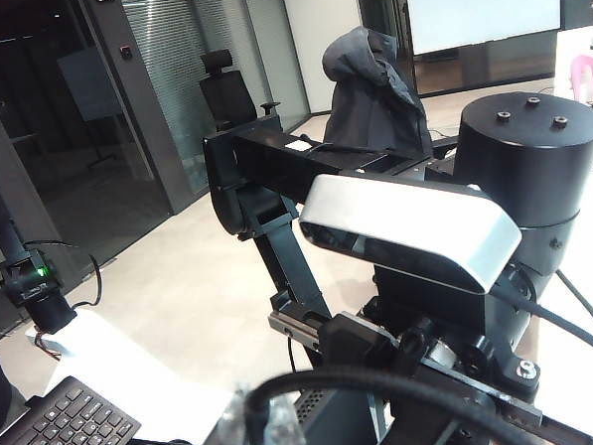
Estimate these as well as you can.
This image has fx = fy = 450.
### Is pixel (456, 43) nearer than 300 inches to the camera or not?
yep

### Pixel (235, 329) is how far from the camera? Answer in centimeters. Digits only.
227

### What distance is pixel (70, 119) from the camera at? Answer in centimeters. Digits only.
342

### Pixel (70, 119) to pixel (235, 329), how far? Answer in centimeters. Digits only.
223

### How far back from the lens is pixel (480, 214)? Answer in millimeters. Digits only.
138

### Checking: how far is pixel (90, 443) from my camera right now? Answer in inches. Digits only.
28

